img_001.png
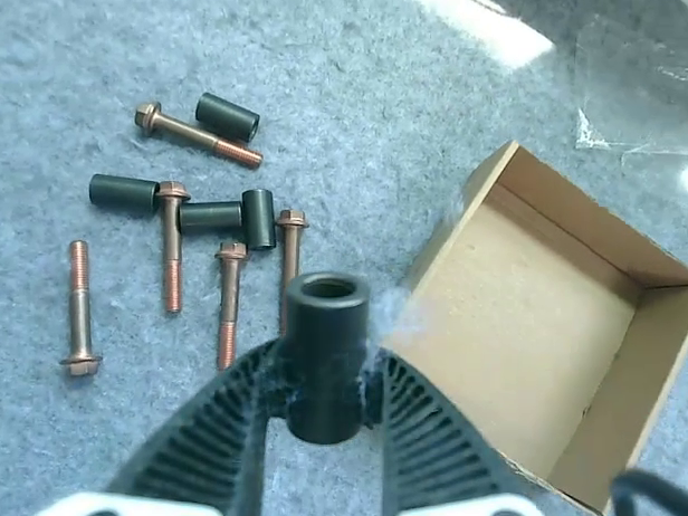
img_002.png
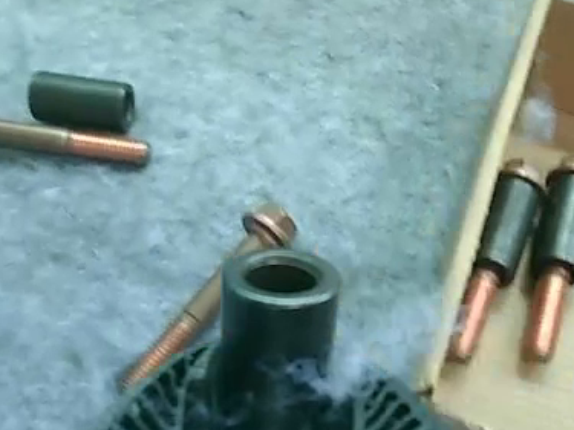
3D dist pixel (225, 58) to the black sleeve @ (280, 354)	19.8 centimeters
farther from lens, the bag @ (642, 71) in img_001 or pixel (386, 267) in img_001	The bag @ (642, 71) in img_001
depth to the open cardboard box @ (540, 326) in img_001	32.4 centimeters
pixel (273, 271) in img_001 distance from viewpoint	30.5 centimeters
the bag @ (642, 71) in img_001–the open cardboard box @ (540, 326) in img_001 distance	20.6 centimeters
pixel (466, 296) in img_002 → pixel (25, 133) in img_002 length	16.2 centimeters
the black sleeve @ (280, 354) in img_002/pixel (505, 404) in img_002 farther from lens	Pixel (505, 404) in img_002
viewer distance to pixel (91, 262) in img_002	23.2 centimeters
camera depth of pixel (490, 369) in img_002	21.5 centimeters
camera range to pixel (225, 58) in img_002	28.4 centimeters
